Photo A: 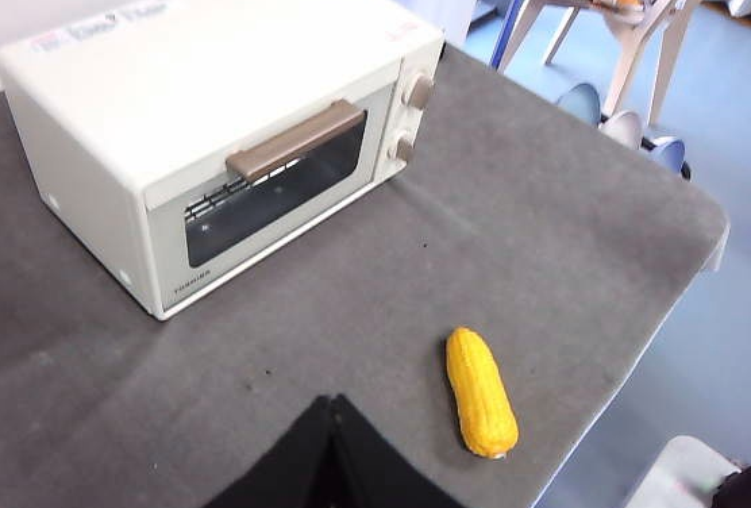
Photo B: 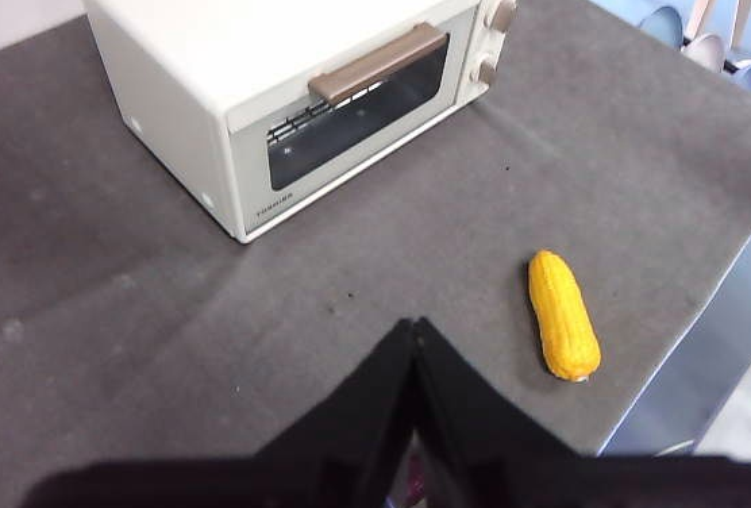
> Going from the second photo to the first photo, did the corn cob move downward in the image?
yes
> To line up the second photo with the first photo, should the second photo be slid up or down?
down
